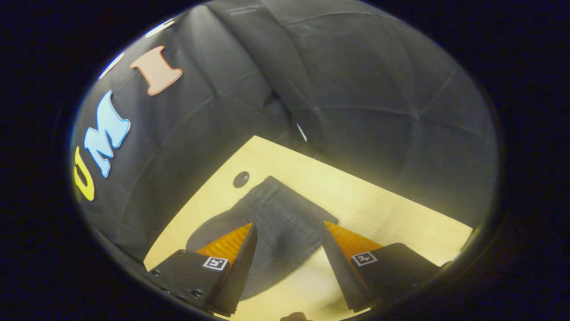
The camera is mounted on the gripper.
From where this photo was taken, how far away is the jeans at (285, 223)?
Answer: 20.5 cm
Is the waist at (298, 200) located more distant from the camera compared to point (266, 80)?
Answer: No
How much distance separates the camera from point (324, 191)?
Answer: 23.3 cm
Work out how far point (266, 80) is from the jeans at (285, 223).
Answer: 57.7 cm
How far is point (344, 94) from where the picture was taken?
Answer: 34.9 cm
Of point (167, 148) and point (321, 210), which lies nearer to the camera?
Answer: Point (321, 210)
